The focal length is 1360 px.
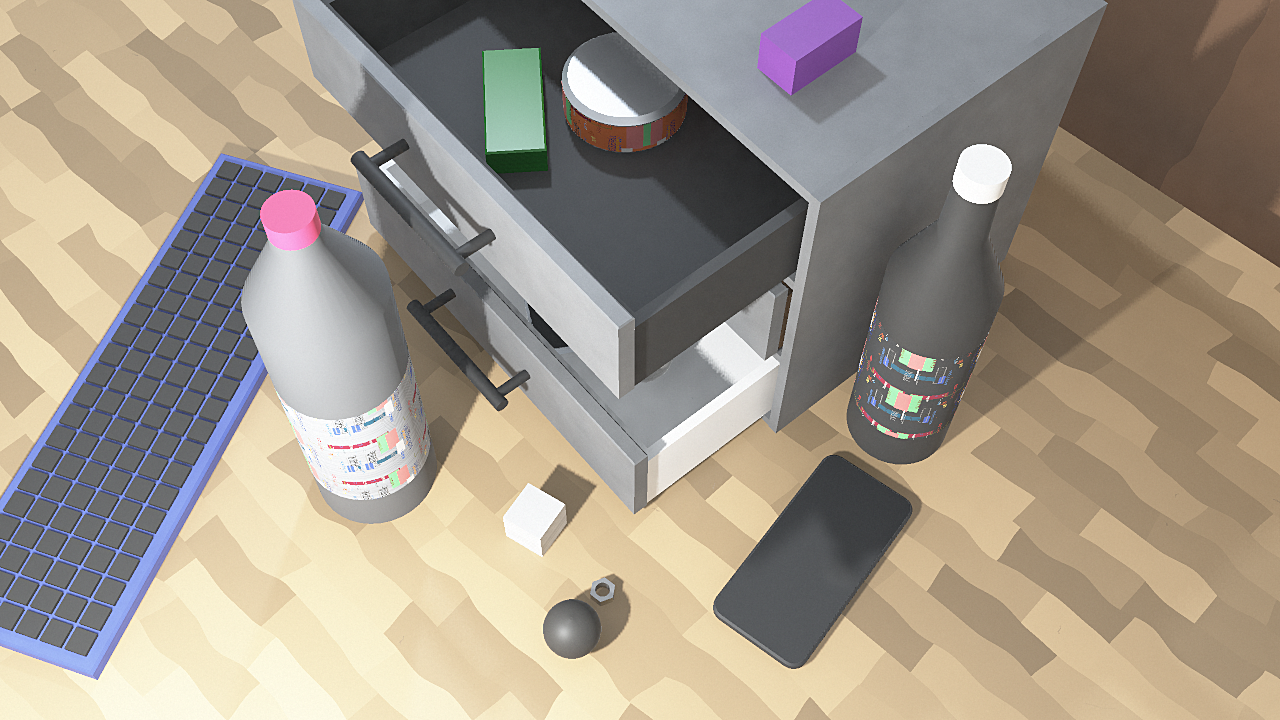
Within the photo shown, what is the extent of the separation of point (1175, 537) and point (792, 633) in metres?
0.293

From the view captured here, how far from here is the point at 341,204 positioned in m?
1.120

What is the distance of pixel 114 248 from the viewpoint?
1.112 m

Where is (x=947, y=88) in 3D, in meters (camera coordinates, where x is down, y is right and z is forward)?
(-0.167, 0.189, 0.836)

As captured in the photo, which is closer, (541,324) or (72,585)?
(72,585)

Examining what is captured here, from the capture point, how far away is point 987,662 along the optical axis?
935mm

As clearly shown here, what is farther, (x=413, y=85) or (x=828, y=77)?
(x=413, y=85)

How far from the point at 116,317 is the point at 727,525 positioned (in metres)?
0.501

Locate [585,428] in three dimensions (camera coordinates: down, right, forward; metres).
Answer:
(0.048, -0.038, 0.956)

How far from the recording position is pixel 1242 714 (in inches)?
36.14

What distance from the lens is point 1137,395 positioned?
1.047m

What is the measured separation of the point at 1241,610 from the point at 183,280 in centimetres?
82.7

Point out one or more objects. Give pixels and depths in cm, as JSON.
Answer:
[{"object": "keyboard", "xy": [142, 427], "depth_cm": 100.7}, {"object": "bottle", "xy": [931, 319], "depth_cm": 85.4}]

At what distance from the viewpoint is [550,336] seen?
1.048 metres

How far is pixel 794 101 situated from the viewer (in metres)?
0.829

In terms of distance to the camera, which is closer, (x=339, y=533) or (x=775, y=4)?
(x=775, y=4)

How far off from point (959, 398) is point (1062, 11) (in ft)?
0.881

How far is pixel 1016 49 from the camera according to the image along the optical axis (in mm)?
853
